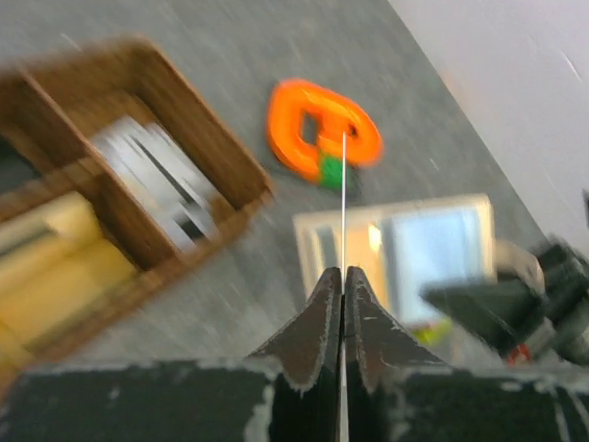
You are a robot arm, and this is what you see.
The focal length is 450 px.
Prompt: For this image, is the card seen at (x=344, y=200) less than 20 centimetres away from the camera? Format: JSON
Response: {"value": false}

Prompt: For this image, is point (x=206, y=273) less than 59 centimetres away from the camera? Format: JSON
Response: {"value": true}

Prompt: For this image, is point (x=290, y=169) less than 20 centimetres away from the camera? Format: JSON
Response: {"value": false}

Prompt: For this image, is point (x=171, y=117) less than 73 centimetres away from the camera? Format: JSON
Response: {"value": true}

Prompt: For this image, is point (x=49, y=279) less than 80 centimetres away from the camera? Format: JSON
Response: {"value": true}

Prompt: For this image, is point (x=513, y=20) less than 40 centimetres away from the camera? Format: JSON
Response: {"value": false}

